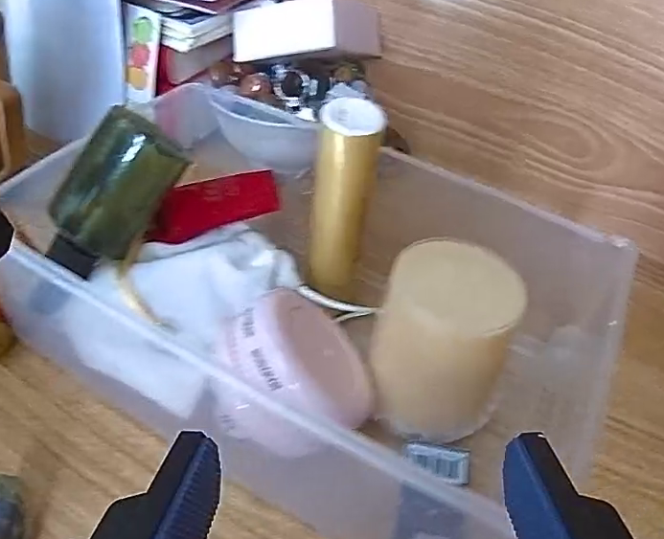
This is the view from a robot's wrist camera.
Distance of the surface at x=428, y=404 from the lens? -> It's 23 cm away.
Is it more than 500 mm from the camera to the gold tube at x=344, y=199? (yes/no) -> no
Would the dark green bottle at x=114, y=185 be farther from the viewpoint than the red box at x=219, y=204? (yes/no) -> no
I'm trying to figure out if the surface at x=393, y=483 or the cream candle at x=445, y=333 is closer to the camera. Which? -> Looks like the surface at x=393, y=483.
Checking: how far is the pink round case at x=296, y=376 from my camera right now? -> Roughly 20 cm from the viewpoint.
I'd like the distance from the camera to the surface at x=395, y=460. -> Around 16 cm.
